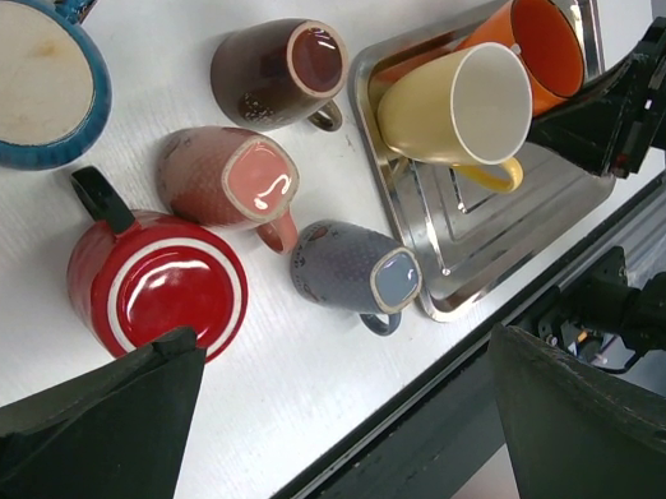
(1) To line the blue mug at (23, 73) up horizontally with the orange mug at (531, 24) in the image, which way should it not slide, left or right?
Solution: left
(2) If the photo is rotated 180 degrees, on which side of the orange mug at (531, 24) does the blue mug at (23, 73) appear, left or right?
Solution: right
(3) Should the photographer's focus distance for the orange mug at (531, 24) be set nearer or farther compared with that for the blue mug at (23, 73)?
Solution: farther
